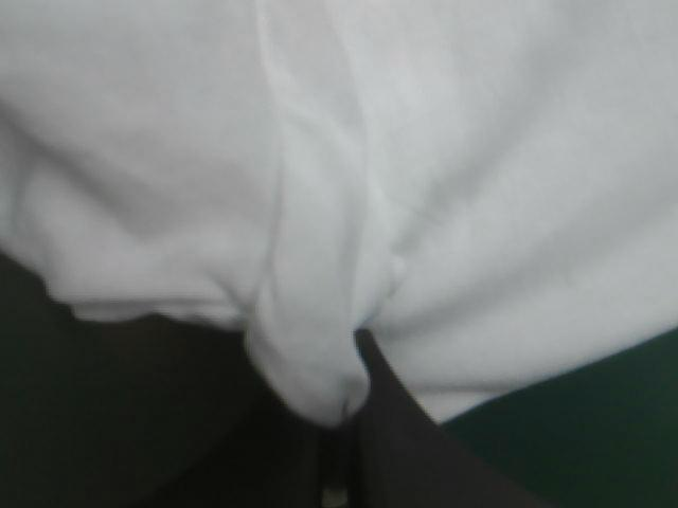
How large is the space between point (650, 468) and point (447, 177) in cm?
9.4

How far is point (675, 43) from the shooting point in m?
0.10

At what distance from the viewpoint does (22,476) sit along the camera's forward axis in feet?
0.36

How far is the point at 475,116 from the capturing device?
96 mm

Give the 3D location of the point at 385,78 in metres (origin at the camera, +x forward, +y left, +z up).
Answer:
(0.091, -0.009, 0.026)

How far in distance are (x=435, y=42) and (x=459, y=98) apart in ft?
0.04

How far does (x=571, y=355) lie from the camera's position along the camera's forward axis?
0.11 metres

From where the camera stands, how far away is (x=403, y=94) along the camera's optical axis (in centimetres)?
9.3

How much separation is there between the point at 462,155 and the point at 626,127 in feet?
0.11

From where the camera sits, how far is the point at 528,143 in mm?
100

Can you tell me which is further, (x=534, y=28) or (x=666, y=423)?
(x=666, y=423)

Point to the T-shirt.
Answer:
(308, 350)

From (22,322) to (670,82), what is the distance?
5.10 inches

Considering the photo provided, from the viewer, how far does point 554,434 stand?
0.403ft

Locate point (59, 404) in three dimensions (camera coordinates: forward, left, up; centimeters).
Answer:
(10.6, 5.5, -3.5)

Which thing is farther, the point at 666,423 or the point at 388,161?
the point at 666,423

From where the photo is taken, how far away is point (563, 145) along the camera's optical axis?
10.1cm
